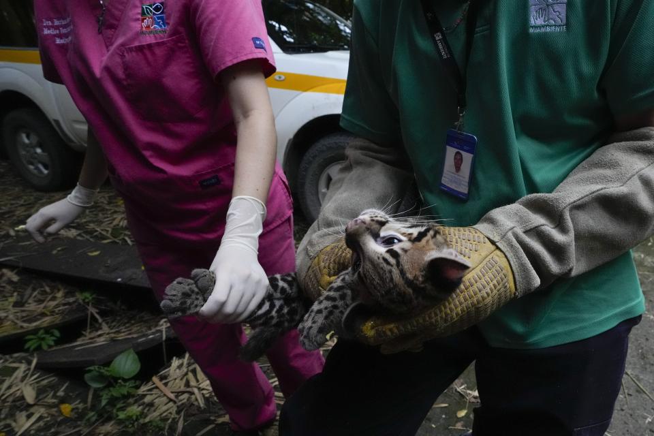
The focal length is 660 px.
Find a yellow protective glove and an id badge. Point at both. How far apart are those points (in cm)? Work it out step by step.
Yellow protective glove: at (434, 318), depth ≈ 91.4 cm
Id badge: at (458, 163), depth ≈ 101.2 cm
Offset across the image ≈ 22.8 cm
Depth offset = 101.2 − 91.4 = 9.8 cm
Distance = √(offset across the image² + depth offset²) = √(22.8² + 9.8²) = 24.8 cm
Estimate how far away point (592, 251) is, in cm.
94.7
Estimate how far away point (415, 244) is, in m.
0.94
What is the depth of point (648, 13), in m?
0.86
